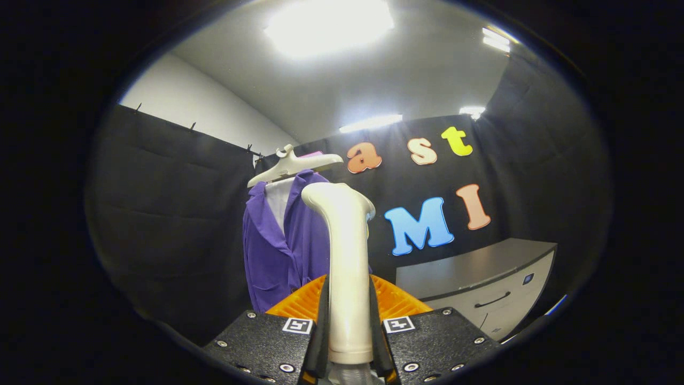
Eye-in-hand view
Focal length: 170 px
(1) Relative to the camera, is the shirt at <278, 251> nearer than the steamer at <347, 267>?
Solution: no
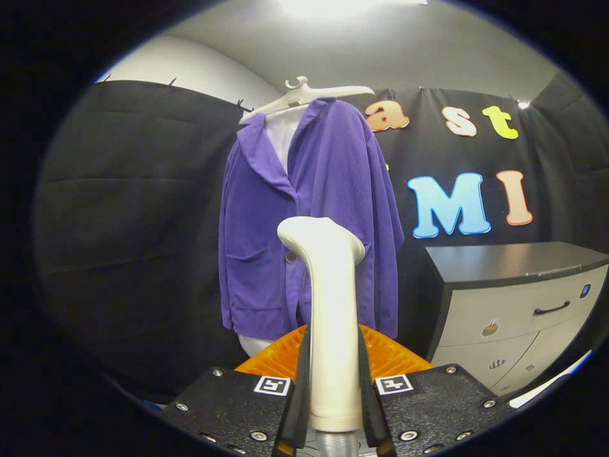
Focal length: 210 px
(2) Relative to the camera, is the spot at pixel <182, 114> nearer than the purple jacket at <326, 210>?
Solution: no
